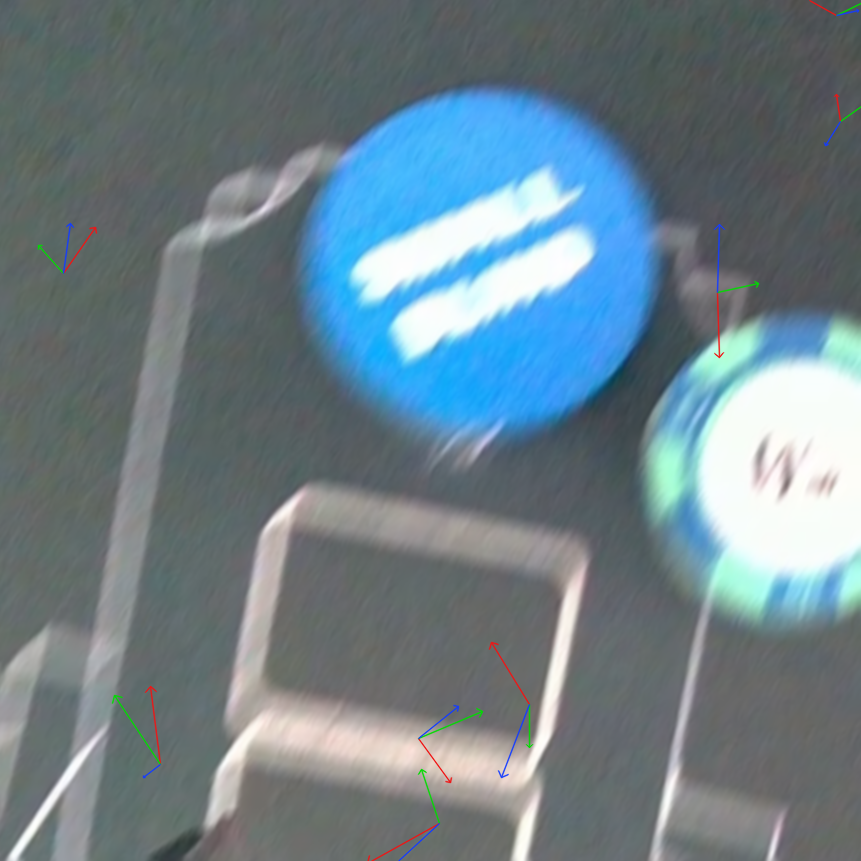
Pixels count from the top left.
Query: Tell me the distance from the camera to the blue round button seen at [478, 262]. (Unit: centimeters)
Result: 14.2cm
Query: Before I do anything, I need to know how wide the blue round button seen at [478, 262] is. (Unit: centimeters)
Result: 5.2cm
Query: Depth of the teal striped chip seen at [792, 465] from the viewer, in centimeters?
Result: 13.8cm
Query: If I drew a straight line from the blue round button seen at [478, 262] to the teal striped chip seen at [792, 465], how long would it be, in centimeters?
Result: 5.4cm
